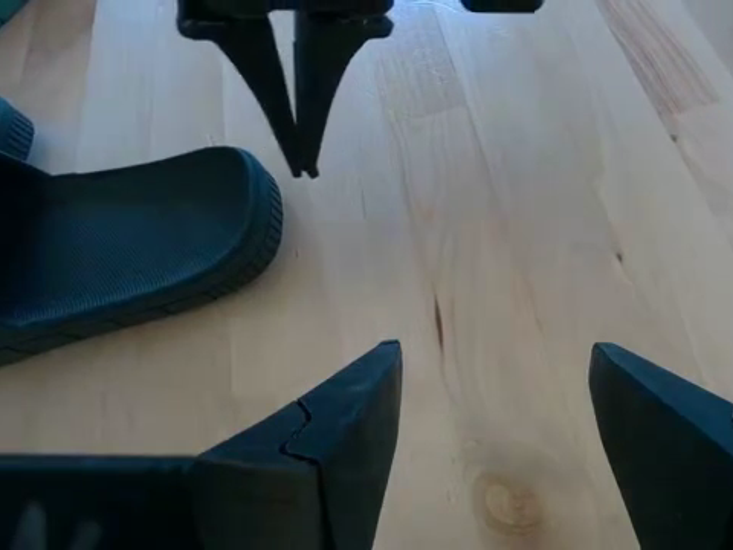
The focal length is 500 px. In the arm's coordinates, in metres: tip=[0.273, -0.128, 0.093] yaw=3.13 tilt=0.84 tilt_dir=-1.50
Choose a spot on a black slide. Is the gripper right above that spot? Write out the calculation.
Black slide: pixel (89, 252)
Spot straight below the gripper: (489, 448)
Gap right in the image ≈ -0.197 m
Gap up in the image ≈ 0.095 m
Image right, in the arm's axes = (cos(yaw), sin(yaw)) = (cos(3.13), sin(3.13)) = (-1.000, 0.012)
Image up, in the arm's axes = (-sin(yaw), cos(yaw)) = (-0.012, -1.000)
Move = gap right × image right + gap up × image up = -0.197 × (-1.000, 0.012) + 0.095 × (-0.012, -1.000) = (0.196, -0.097) m
Target = tip + move = (0.273, -0.128) + (0.196, -0.097) = (0.469, -0.225) m
Length of the move = √(0.196² + (-0.097)²) = 0.219 m
Lined up (within 0.02 m)? 0.219 ≥ 0.02, so no
